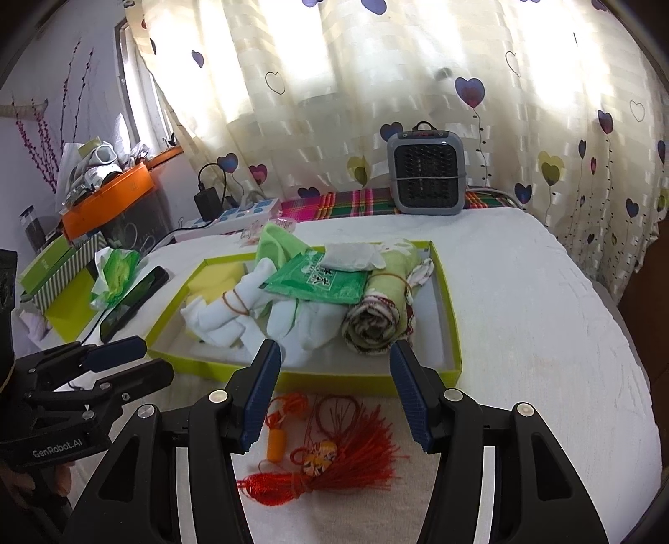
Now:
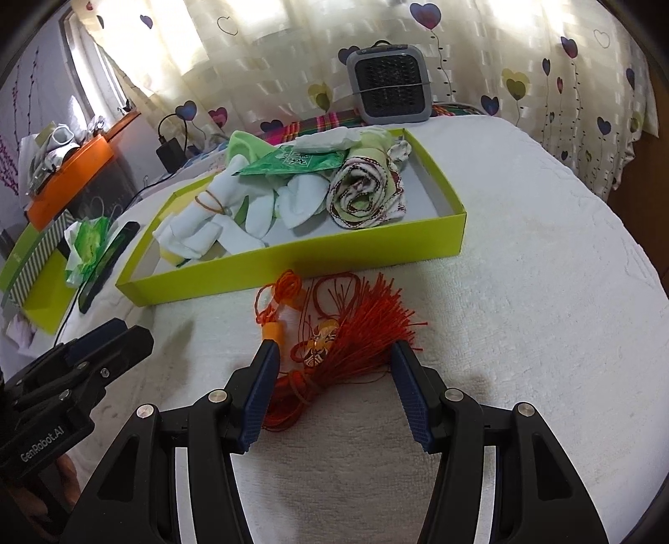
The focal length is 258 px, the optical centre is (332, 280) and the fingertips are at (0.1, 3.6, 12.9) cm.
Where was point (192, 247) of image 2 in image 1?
[216, 340]
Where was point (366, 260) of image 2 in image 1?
[366, 392]
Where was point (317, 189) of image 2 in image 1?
[334, 315]
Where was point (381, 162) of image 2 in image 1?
[397, 300]
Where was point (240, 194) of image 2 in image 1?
[265, 300]
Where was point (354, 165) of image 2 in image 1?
[370, 305]
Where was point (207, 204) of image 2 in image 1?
[233, 306]
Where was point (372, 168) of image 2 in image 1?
[386, 309]
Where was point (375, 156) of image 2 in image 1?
[393, 291]
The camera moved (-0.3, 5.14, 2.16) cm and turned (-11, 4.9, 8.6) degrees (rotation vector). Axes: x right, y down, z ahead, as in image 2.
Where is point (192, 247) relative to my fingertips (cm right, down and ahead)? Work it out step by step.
Same point in image 1: (216, 340)
Lens distortion: too large to triangulate
Estimated depth ≈ 16.8 cm
Right of the camera ≈ -10.3 cm
Down from the camera ≈ -2.5 cm
Offset = (right, down, depth) - fingertips = (-10.3, -2.5, 16.8) - (0.1, 3.6, 12.9) = (-10.4, -6.1, 3.9) cm
If I closed now, would that point be between the fingertips? no
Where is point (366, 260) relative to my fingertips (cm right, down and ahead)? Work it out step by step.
Same point in image 1: (366, 392)
Lens distortion: too large to triangulate
Estimated depth ≈ 15.1 cm
Right of the camera = (x - centre x) · depth / focal length = (366 - 332) · 15.1 / 258 = 2.0 cm
Down from the camera = (y - centre y) · depth / focal length = (260 - 280) · 15.1 / 258 = -1.2 cm
Offset = (right, down, depth) - fingertips = (2.0, -1.2, 15.1) - (0.1, 3.6, 12.9) = (1.9, -4.8, 2.2) cm
If I closed now, would that point be between the fingertips? no
